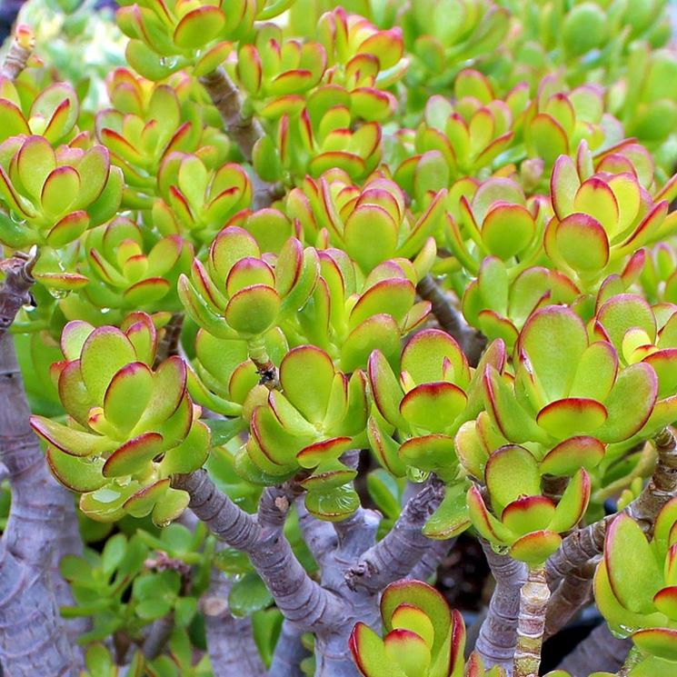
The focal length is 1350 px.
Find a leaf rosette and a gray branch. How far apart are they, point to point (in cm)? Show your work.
Leaf rosette: at (122, 422), depth ~ 53.2 cm
Gray branch: at (263, 555), depth ~ 60.5 cm
Offset across the image ~ 8.3 cm
Depth offset = 60.5 - 53.2 = 7.3 cm
Total distance = sqrt(offset across the image**2 + depth offset**2) = sqrt(8.3**2 + 7.3**2) = 11.1 cm
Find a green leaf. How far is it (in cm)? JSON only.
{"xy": [632, 565], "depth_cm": 50.5}
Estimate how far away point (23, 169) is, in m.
0.612
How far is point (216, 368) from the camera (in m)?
0.608
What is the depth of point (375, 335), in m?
0.569
